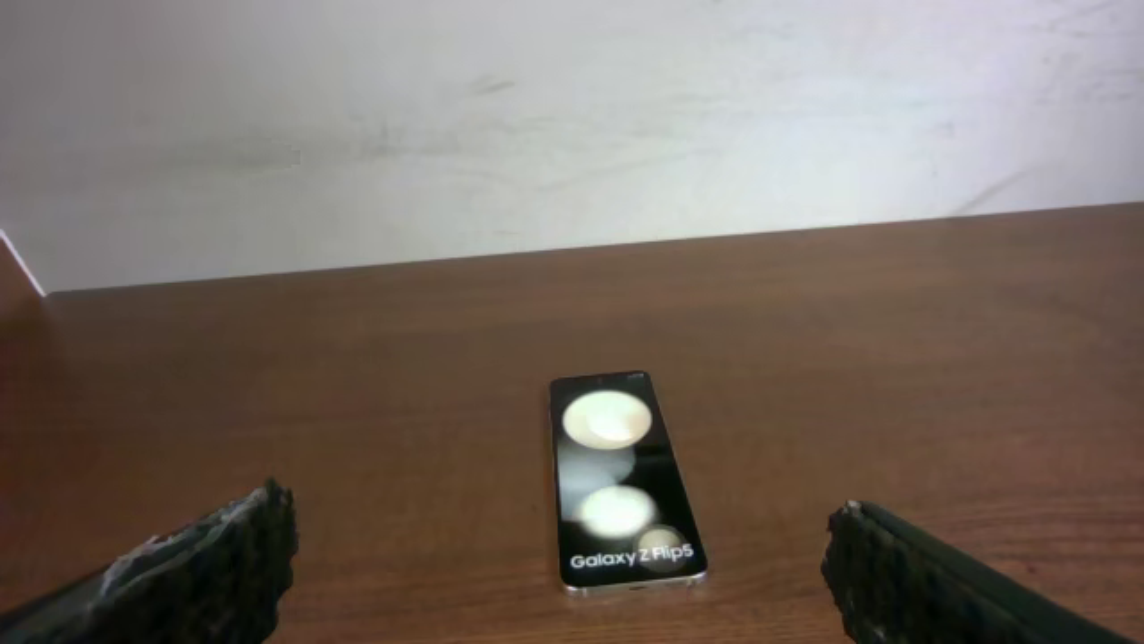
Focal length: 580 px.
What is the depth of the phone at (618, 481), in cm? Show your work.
Real size ≈ 6.9 cm
Edge pixels: (556, 488), (679, 475)
Size in the image = √((679 − 556)² + (488 − 475)²) = 124 px
Depth = focal length × real size ÷ size in the image = 580 × 6.9 ÷ 124 = 32.3 cm
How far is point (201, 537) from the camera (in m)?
0.075
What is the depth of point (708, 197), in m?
0.609
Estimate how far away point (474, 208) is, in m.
0.604
